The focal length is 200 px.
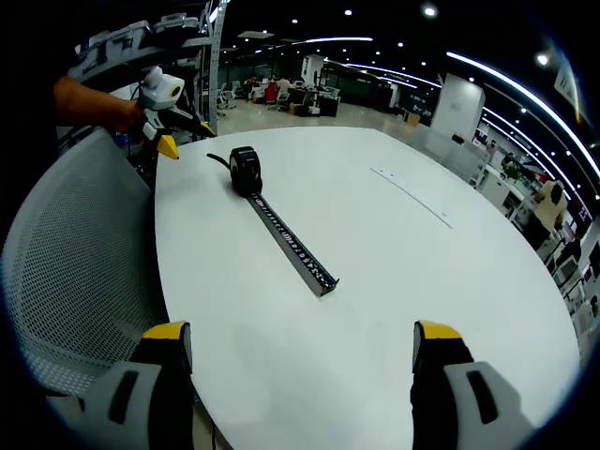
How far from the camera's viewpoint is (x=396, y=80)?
4.705 metres

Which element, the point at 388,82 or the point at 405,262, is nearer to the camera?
the point at 405,262

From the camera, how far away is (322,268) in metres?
0.258

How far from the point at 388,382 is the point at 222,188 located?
17.36 inches

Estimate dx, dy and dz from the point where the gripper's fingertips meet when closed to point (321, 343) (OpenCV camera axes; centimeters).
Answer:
(1.7, 6.5, 7.4)

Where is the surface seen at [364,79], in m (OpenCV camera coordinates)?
(2.024, -5.049, 4.888)

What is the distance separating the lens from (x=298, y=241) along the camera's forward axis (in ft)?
0.960

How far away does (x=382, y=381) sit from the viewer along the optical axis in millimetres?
167

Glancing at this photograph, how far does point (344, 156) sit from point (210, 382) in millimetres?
663

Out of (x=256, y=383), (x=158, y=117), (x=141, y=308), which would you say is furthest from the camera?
(x=158, y=117)

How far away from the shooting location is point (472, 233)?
1.343ft

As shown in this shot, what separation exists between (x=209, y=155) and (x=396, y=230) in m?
0.528

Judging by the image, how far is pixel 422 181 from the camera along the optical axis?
584 mm

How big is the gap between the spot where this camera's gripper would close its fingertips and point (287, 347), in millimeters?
96

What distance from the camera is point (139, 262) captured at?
0.768ft

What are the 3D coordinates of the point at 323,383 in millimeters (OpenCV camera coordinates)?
(22, 161, 164)

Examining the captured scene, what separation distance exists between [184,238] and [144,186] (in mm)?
221

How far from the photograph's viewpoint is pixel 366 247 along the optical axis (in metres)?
0.320

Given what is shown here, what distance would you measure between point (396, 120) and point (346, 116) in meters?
1.745

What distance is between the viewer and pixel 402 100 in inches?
195.99

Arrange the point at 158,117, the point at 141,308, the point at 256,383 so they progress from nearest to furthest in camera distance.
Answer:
1. the point at 256,383
2. the point at 141,308
3. the point at 158,117

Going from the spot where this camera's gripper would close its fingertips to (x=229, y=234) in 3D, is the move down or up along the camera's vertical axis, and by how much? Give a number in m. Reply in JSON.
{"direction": "up", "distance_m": 0.057}

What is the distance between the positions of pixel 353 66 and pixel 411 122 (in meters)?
2.614

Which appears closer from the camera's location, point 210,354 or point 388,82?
point 210,354

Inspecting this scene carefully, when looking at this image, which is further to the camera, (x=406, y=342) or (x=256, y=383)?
(x=406, y=342)

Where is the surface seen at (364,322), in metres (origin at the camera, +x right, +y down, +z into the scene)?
(0.077, 0.114, 0.224)

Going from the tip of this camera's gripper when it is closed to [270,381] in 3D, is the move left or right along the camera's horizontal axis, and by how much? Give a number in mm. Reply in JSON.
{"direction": "left", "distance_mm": 38}
